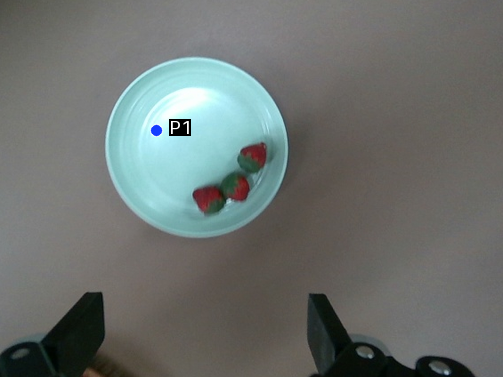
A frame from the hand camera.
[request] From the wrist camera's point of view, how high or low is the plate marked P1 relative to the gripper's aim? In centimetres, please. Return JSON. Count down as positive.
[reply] {"down_cm": -8.6}
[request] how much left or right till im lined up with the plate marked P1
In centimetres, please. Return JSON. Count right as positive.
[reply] {"right_cm": -7.2}
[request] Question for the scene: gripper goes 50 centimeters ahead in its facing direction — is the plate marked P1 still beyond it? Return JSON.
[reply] {"answer": false}
